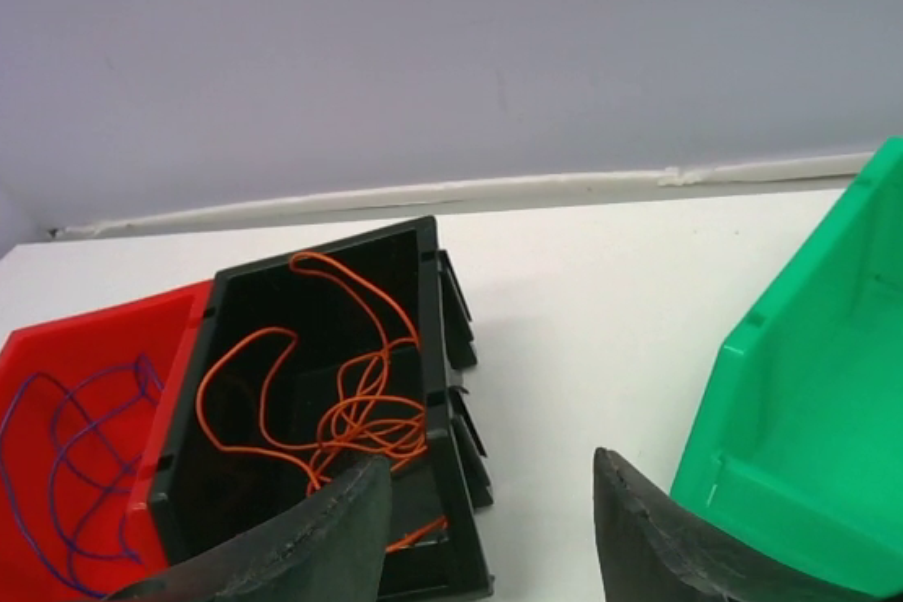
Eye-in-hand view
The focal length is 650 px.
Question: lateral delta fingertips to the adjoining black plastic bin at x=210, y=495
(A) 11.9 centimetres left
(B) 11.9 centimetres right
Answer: A

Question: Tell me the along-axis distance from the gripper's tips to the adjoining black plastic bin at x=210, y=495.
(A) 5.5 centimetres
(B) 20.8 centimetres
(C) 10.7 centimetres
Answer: A

